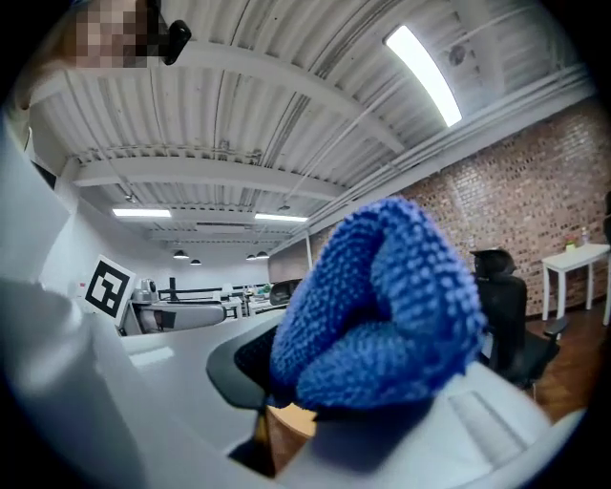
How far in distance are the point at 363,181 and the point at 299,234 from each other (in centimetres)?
291.9

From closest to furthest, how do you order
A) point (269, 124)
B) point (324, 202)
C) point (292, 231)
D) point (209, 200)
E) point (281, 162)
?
point (269, 124) < point (281, 162) < point (209, 200) < point (324, 202) < point (292, 231)

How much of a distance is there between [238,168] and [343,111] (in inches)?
64.63

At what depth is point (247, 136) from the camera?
1583 millimetres

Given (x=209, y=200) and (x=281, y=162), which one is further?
(x=209, y=200)

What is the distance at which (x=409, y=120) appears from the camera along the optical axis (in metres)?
1.389

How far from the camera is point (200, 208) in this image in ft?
10.076

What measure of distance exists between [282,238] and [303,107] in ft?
12.959

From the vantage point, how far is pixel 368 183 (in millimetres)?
2372

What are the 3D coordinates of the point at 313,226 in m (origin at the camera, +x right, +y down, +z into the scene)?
(0.234, -0.409, 4.650)

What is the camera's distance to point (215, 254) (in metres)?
4.002

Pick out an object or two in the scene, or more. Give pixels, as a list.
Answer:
- cloth (381, 305)

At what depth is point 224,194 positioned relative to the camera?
277.8 centimetres

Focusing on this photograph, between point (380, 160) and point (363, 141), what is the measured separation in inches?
25.83

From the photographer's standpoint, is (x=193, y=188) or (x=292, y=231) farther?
(x=292, y=231)

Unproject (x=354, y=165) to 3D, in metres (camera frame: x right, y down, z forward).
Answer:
(0.897, -1.372, 2.436)

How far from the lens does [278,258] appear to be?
4.694m

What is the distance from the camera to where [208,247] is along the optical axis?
12.980ft
